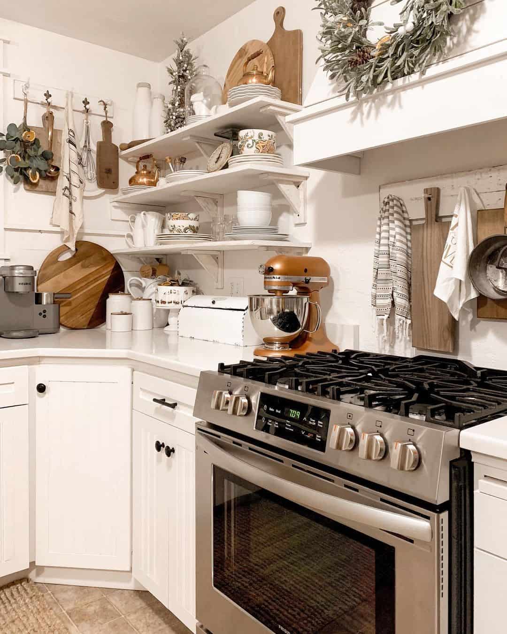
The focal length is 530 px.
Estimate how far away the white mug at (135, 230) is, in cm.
277.9
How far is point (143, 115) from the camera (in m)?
2.863
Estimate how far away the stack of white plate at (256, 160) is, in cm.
200.2
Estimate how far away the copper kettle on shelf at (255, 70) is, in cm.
207.2
